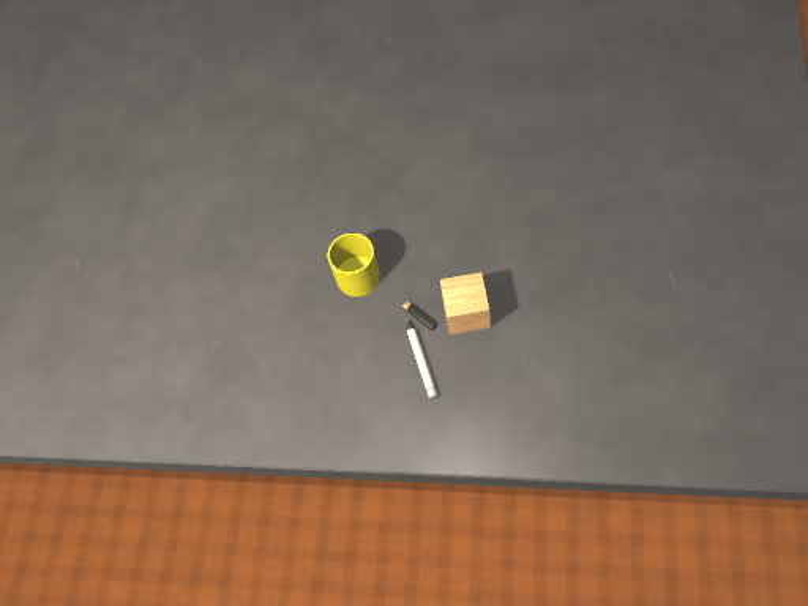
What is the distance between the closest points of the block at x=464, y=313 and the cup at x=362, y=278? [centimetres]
7.4
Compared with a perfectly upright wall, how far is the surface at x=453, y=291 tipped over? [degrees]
90
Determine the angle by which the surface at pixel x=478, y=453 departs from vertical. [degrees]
90
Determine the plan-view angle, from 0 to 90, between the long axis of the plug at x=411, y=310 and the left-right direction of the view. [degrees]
44
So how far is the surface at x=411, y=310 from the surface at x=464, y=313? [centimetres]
7.4
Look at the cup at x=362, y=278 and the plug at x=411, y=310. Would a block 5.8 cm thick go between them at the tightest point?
no
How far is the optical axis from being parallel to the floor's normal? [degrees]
27
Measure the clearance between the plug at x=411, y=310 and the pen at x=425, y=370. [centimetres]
0.6
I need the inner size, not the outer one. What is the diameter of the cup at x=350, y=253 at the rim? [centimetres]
4.5
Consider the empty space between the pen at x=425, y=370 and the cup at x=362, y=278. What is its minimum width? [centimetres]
5.3
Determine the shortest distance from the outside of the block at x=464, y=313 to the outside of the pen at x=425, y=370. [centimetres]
3.3
